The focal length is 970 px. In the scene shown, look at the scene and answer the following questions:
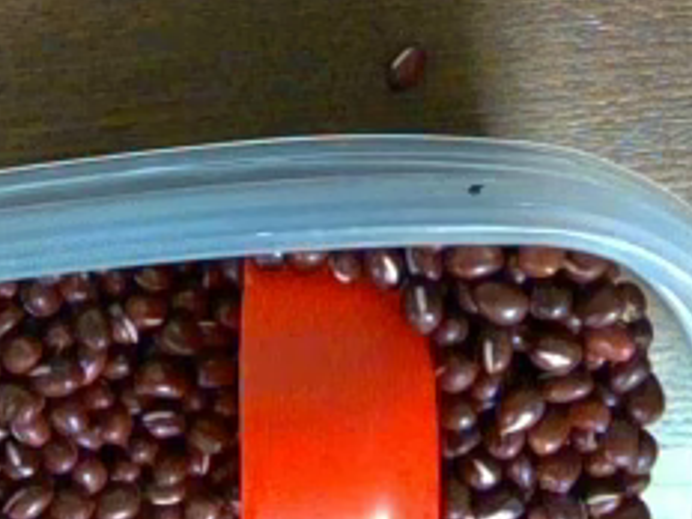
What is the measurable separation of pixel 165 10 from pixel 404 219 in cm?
8.4

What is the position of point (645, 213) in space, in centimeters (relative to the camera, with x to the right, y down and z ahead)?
(3.6, -0.5, 11.6)

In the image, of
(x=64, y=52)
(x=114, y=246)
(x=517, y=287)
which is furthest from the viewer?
(x=64, y=52)

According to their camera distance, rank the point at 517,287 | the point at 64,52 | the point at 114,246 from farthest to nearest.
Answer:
the point at 64,52
the point at 517,287
the point at 114,246

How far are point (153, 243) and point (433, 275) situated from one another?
4.4 cm

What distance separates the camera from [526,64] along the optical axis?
7.16 inches

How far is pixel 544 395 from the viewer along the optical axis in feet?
0.480

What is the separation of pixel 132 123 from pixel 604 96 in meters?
0.089

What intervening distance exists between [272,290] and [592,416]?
5.2 cm

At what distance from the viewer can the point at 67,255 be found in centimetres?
11.3

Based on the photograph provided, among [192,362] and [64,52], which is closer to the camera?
[192,362]

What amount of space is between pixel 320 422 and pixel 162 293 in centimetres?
3.2

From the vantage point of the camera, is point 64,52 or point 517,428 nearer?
point 517,428

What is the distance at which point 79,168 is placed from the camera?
119mm

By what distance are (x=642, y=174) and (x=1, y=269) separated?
12.6 cm

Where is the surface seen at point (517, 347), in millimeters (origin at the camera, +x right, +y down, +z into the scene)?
(26, 13, 146)

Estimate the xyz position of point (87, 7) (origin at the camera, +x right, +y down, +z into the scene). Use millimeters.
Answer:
(-46, -45, 174)

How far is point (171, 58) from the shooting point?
7.01 inches

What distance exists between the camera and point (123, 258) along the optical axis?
0.114 meters

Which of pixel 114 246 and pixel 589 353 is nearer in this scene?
pixel 114 246

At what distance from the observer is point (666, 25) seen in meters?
0.181

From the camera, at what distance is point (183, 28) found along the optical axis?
0.176 m

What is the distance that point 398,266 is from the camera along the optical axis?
140 mm
